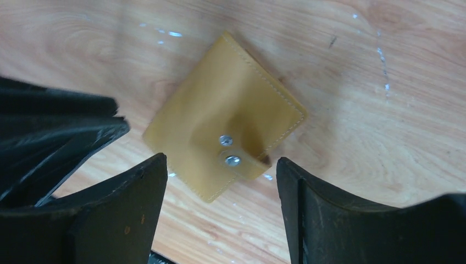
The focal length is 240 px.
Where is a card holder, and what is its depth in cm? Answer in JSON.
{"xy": [230, 114], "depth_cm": 15.6}
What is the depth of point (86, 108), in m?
0.139
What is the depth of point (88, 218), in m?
0.068
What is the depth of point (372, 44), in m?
0.136
